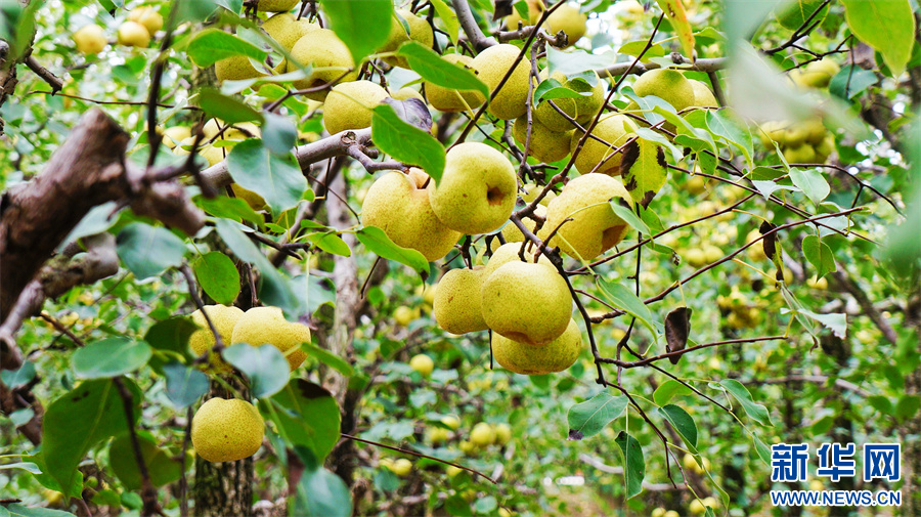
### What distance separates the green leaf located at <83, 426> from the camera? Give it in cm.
The camera is 49.3 cm from the green leaf located at <83, 426>.

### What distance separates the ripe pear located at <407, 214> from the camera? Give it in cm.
The camera is 66.7 cm from the ripe pear located at <407, 214>.

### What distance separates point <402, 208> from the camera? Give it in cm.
The camera is 66.7 cm from point <402, 208>.

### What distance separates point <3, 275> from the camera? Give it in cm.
The camera is 44.8 cm from point <3, 275>.

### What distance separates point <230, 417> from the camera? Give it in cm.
The camera is 68.2 cm from point <230, 417>.

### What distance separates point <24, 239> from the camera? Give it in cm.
The camera is 45.0 cm from point <24, 239>.

